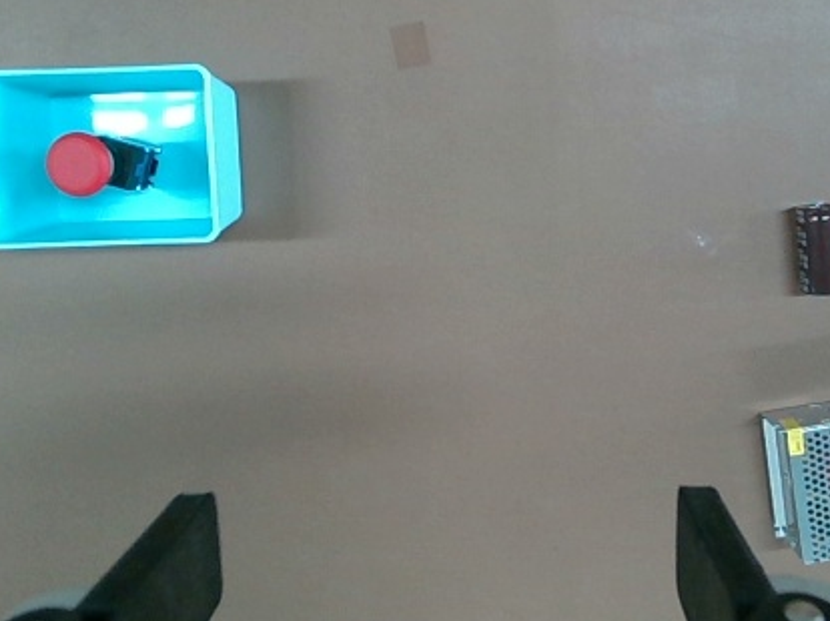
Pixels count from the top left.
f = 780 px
how far till the fingertips are even with the red button 30.2cm ahead.
Left or right of the claw is the red button? My answer: left.
up or down, gripper frame, gripper line to the red button, how far That's 6.6cm up, gripper frame.
